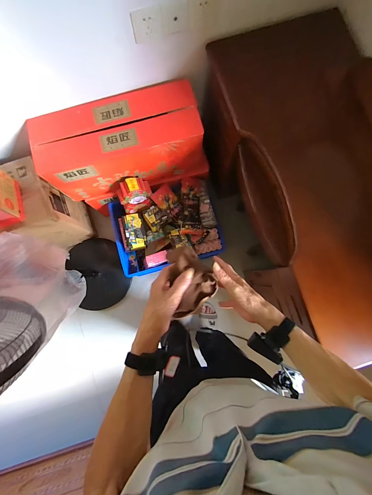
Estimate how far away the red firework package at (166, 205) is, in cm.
109.9
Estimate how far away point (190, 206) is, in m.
1.101
